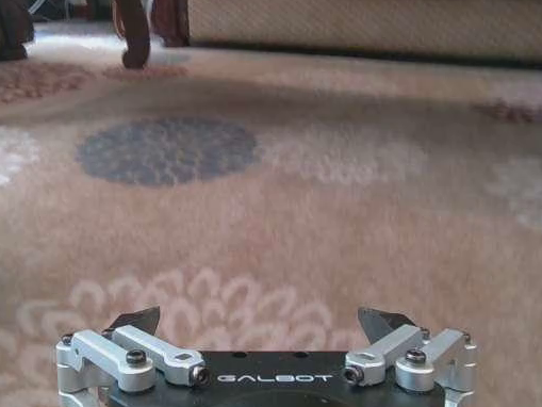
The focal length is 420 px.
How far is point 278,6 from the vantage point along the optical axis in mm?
1693

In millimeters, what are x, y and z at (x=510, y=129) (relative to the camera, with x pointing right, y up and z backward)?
(540, 167, -985)

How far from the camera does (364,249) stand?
0.536m

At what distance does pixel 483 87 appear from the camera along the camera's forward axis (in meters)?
1.349

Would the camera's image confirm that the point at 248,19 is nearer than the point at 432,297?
No

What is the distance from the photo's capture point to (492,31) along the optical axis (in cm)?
154.2

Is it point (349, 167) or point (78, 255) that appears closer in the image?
point (78, 255)

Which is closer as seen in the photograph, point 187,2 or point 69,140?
point 69,140

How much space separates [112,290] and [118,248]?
8.2cm

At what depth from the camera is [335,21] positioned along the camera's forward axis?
5.457 feet

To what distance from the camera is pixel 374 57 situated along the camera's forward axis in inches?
67.95

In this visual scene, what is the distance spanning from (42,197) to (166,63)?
3.546 feet

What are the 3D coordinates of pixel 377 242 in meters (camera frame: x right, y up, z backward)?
(0.138, -0.051, -0.552)

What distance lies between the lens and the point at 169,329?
39.8 cm

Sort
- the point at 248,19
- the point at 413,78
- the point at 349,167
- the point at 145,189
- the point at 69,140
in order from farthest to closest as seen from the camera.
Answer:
the point at 248,19 > the point at 413,78 > the point at 69,140 > the point at 349,167 > the point at 145,189

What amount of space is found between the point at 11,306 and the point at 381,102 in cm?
100.8

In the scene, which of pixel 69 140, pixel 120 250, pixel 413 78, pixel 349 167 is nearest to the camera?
pixel 120 250

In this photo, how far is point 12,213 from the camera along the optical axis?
57.6cm

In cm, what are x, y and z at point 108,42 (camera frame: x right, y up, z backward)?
(-78.1, 77.4, -196.6)

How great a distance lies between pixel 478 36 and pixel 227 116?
1082mm

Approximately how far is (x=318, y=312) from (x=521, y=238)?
32.5cm

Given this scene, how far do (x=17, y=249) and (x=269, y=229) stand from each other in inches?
12.82

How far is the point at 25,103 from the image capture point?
3.476 feet
